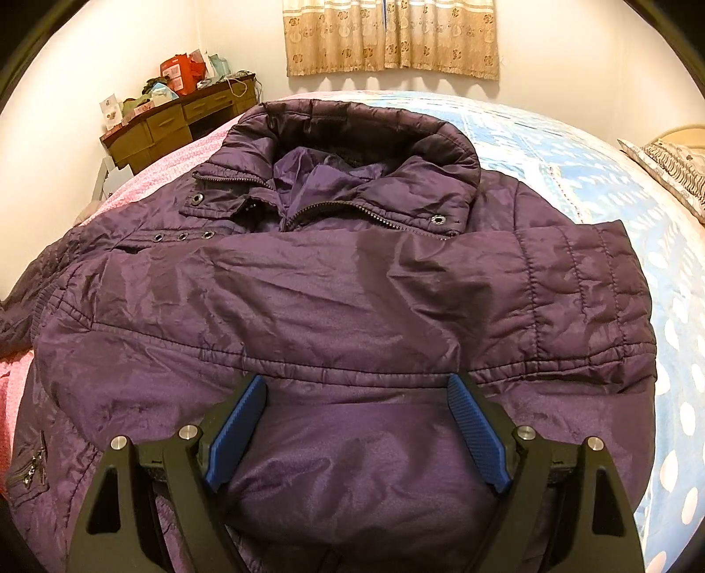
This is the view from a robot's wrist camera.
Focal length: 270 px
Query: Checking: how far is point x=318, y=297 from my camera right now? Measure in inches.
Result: The camera is 4.4 inches from point x=318, y=297.
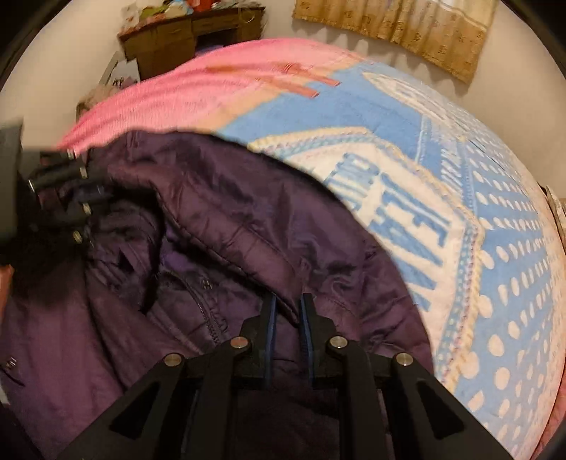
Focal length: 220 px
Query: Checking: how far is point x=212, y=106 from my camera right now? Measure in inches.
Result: The camera is 10.8 inches from point x=212, y=106.
